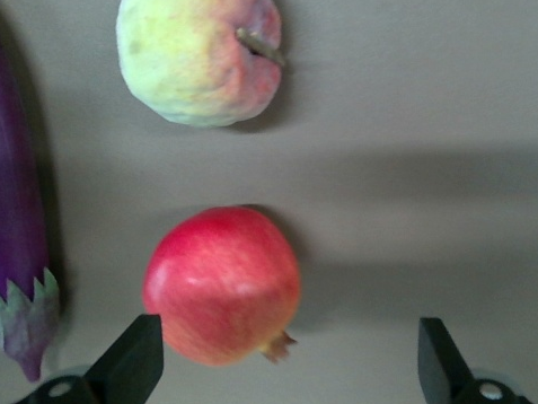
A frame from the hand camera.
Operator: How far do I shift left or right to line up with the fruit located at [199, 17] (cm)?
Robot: Taken left-right from the claw, the fruit located at [199, 17] is located 3.9 centimetres left.
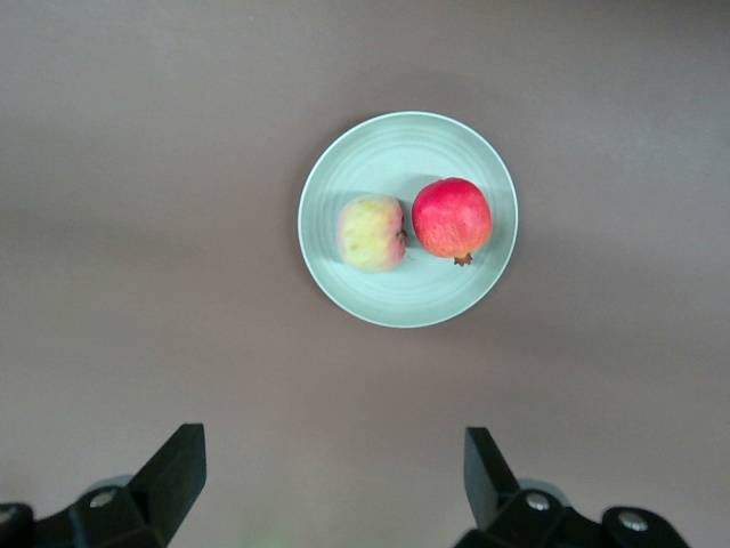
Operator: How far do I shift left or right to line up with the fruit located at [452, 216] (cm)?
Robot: Taken left-right from the claw, the fruit located at [452, 216] is located 9.0 centimetres right.
